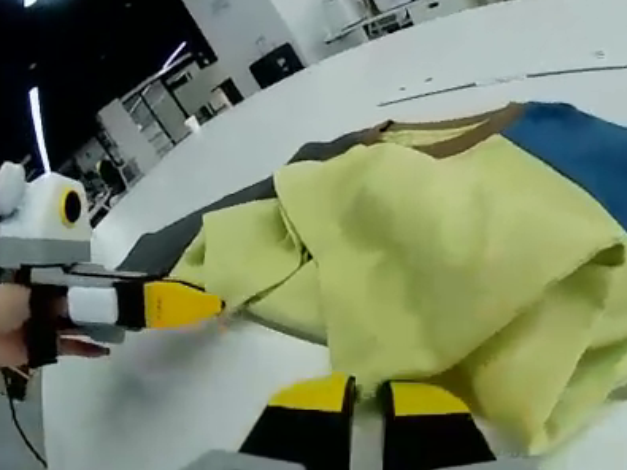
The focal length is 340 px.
Looking at this photo, what's the depth of pixel column 159, row 386?
Answer:
0.197 m
So how far is pixel column 491, row 77 from pixel column 440, row 30?
Answer:
0.416 m
the depth at pixel column 491, row 77?
Answer:
0.269 m
Kindly provide the distance between pixel column 580, row 313 and pixel column 545, row 259.
Answer:
0.020 m
Give me the range from the camera to pixel column 494, row 121.
Answer:
0.196 m
What depth does the camera see pixel column 440, row 30 at?
Answer:
0.570 m
Please tell me the depth of pixel column 580, row 313 as seen from the camera.
Answer:
0.070 m
